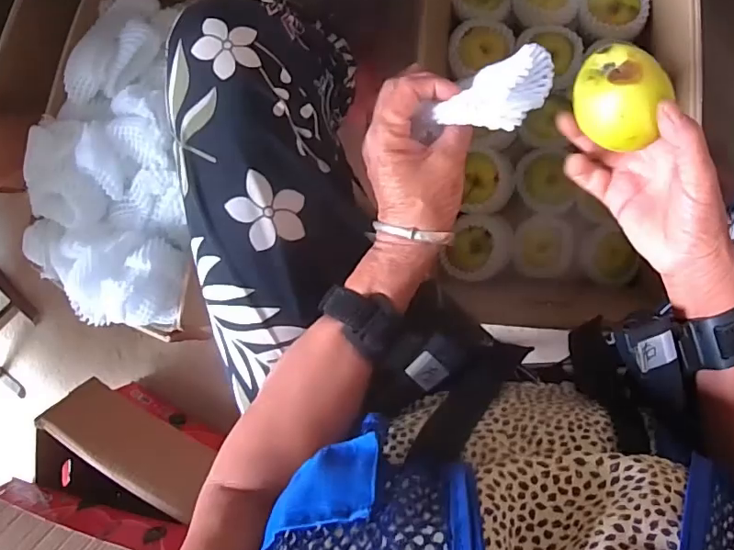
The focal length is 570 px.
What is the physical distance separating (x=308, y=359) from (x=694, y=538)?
0.779 ft

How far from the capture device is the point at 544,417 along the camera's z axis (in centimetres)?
33.0

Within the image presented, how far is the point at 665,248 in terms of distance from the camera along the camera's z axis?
30.4cm

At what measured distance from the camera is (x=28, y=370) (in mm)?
988

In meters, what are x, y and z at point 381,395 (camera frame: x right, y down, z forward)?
(0.007, 0.078, 0.364)

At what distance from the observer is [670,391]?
0.310 meters

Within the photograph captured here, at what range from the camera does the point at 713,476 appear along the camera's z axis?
23.8 cm

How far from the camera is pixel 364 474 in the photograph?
0.892 feet

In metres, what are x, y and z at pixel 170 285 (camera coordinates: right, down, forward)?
(-0.214, 0.016, 0.585)

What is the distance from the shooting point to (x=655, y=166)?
12.52 inches

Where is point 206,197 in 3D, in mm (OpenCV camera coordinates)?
(-102, -45, 343)

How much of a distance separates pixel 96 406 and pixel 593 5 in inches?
34.23

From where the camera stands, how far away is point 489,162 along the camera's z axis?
0.606m

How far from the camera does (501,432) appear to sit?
324 millimetres
